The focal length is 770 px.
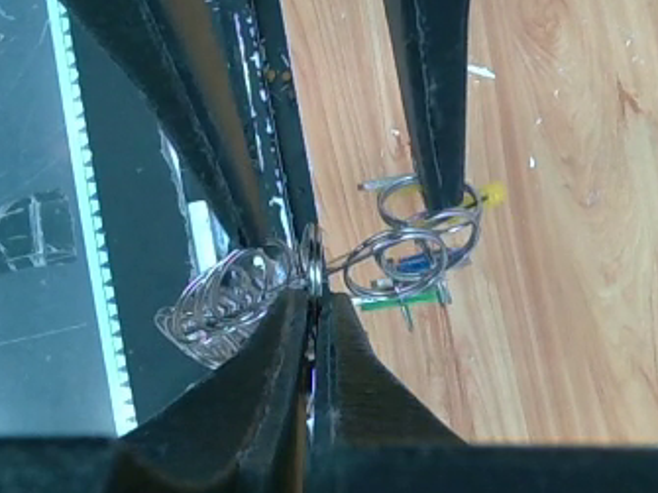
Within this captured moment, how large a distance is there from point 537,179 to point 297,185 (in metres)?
0.15

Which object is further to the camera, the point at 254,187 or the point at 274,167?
the point at 274,167

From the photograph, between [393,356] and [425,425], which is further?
[393,356]

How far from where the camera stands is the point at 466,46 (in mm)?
112

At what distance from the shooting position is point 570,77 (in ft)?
1.54

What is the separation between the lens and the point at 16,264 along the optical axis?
489 millimetres

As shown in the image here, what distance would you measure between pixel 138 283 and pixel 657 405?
1.081ft

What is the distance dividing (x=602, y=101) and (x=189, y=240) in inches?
10.70

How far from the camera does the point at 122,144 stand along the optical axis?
485mm

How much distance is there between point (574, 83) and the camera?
18.45 inches

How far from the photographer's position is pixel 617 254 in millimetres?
467

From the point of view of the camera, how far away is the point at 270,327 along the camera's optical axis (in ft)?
0.40

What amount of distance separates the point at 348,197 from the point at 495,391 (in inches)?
5.92

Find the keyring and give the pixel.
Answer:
[403, 252]

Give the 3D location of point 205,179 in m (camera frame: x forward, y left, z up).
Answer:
(0.123, 0.020, 0.011)

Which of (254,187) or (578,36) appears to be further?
(578,36)

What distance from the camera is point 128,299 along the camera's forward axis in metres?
0.48

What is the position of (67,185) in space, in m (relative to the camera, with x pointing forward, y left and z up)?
(0.487, 0.166, 0.039)
